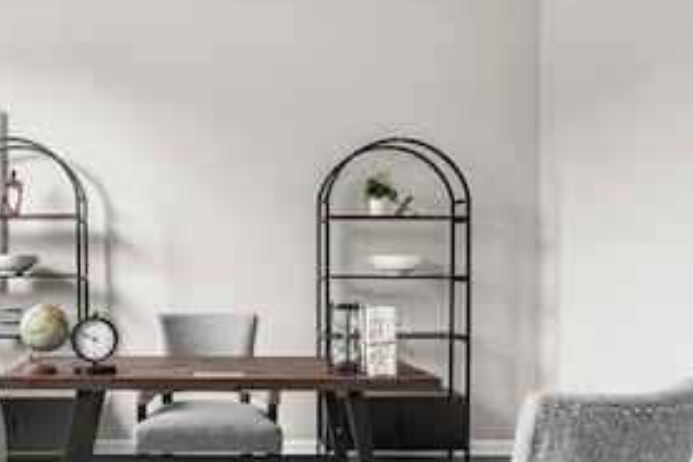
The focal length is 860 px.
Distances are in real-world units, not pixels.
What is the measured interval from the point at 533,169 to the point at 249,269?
1.67 metres

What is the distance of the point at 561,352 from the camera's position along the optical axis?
478cm

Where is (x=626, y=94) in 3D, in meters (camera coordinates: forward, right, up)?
(4.16, 1.21, 0.60)

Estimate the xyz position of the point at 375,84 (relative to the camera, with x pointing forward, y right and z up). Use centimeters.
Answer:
(494, 14, 81)

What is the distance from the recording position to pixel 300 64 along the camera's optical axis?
4.87 metres

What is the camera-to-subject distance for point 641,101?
4.03m

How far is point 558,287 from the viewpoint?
4.83 metres

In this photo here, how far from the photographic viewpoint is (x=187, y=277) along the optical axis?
4691 millimetres

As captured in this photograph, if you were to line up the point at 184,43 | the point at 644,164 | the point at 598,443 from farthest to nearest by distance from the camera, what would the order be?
the point at 184,43, the point at 644,164, the point at 598,443

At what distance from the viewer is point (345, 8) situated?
493cm

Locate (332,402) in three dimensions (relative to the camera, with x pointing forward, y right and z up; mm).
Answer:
(3269, -61, -654)

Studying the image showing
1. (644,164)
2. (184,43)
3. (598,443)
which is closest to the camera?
(598,443)

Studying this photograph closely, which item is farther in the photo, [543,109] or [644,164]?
[543,109]

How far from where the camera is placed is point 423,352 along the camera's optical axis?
494 cm

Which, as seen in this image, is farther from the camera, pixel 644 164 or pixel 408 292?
pixel 408 292

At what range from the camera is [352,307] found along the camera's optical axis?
3.06 m

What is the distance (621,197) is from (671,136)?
1.57 ft

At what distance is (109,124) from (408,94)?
167cm

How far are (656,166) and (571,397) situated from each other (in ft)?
8.64

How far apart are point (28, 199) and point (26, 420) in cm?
123

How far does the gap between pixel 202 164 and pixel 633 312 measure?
89.5 inches

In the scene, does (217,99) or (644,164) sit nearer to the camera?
(644,164)

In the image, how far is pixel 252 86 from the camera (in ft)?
15.8
